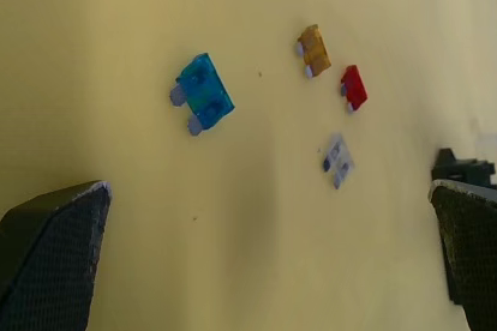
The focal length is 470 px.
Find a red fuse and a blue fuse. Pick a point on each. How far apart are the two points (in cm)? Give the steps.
Red fuse: pixel (352, 88), depth: about 21.7 cm
Blue fuse: pixel (199, 88), depth: about 12.9 cm
Offset in the image plane: about 6.9 cm
Depth offset = 21.7 - 12.9 = 8.8 cm
Total distance = sqrt(offset in the image plane^2 + depth offset^2) = sqrt(6.9^2 + 8.8^2) = 11.2 cm
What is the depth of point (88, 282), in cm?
8.5
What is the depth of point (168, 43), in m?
0.13
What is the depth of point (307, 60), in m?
0.19
